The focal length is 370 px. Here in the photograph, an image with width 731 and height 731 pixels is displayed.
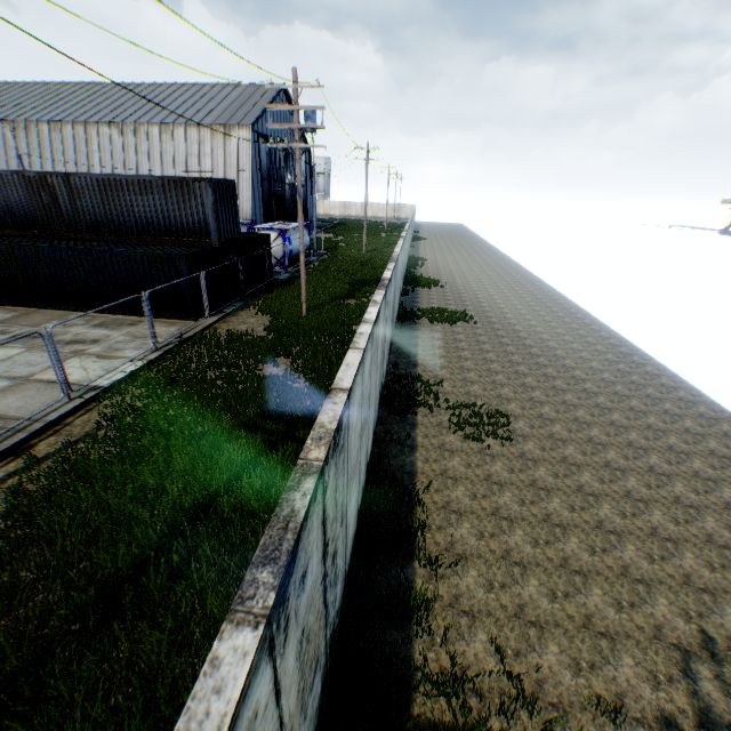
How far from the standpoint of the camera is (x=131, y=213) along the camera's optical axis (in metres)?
17.7

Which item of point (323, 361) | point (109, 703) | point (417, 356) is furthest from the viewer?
point (417, 356)

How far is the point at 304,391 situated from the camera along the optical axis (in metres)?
11.1

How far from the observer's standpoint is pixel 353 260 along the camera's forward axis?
3322 centimetres

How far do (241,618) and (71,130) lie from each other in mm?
56530

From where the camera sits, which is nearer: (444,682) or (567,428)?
(444,682)

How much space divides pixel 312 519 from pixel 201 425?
796cm

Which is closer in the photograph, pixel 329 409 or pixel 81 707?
pixel 329 409

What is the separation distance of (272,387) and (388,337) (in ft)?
13.4

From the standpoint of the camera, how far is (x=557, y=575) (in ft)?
20.7

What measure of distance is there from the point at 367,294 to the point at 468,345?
9.29 metres

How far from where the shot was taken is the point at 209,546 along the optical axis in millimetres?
6094

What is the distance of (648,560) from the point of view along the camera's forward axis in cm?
662

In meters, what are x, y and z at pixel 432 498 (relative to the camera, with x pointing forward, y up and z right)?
(7.78, -2.83, 1.42)

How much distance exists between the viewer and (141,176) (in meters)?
16.9

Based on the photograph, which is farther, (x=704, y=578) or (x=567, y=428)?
(x=567, y=428)

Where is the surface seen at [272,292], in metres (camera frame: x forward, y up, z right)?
(22.12, 4.39, -5.63)

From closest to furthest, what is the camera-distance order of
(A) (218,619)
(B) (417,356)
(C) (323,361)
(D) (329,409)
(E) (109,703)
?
(D) (329,409) < (E) (109,703) < (A) (218,619) < (C) (323,361) < (B) (417,356)

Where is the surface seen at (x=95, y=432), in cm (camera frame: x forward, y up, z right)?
(872, -159, -644)

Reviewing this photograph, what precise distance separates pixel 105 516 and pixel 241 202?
39.8 meters

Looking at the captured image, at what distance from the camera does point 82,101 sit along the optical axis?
43781 mm

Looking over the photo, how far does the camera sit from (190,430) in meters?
8.80

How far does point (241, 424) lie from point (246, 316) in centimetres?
1037
